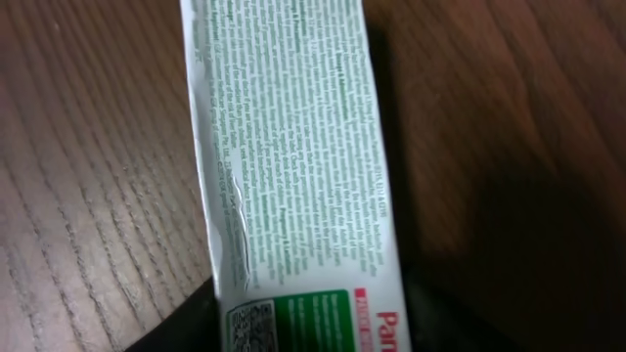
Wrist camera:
Ranking the spot at (419, 109) and the spot at (245, 46) by depth, the farther comes out as the spot at (419, 109).
Measured point to point, the spot at (245, 46) and the spot at (181, 128) are 40 millimeters apart.
The 3D distance between the spot at (594, 80) and the spot at (419, 109) comes to 67 millimeters.
When the spot at (249, 330) and the spot at (594, 80) are compared by camera distance, the farther is the spot at (594, 80).
The distance from the camera to the spot at (63, 41) is 109 millimeters.
The depth of the spot at (181, 128) is 107 millimeters.
The depth at the spot at (570, 30) is 117 millimeters.
